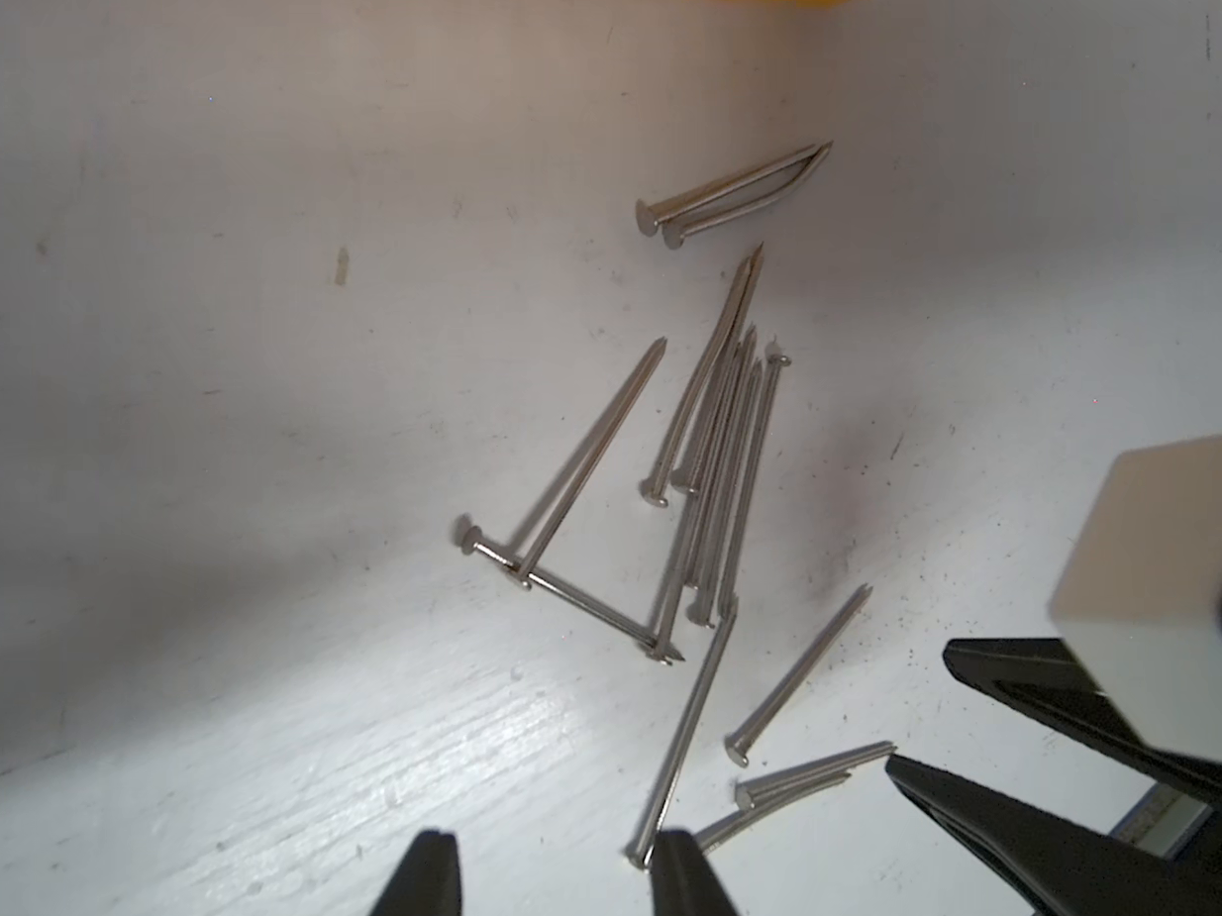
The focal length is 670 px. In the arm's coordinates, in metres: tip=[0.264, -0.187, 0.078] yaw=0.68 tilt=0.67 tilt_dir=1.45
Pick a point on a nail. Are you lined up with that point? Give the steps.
Nail: at (756, 723)
Where the gripper would land, going straight down: (421, 712)
Gap right in the image ≈ 0.104 m
Gap up in the image ≈ -0.021 m
Image right, in the arm's axes = (cos(yaw), sin(yaw)) = (cos(0.68), sin(0.68)) = (0.778, 0.629)
Image up, in the arm's axes = (-sin(yaw), cos(yaw)) = (-0.629, 0.778)
Move = gap right × image right + gap up × image up = 0.104 × (0.778, 0.629) + (-0.021) × (-0.629, 0.778) = (0.094, 0.049) m
New position = tip + move = (0.264, -0.187) + (0.094, 0.049) = (0.358, -0.138) m
Length of the move = √(0.094² + 0.049²) = 0.106 m
Lined up (within 0.02 m)? 0.106 ≥ 0.02, so no
